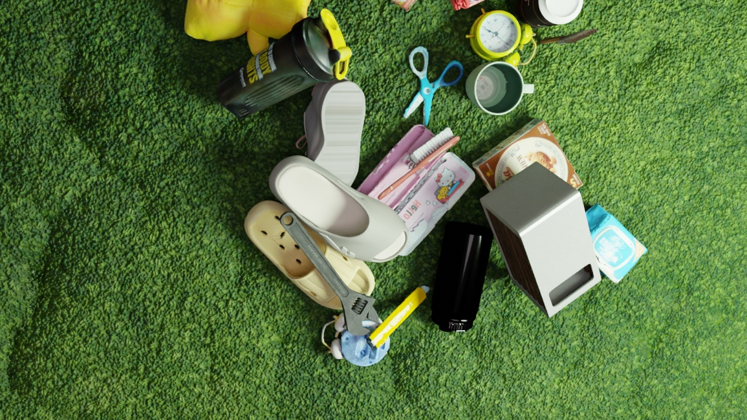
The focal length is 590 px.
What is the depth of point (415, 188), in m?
1.03
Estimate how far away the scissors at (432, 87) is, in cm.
102.4
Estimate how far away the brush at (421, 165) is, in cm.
99.7
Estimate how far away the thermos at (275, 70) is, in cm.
90.8
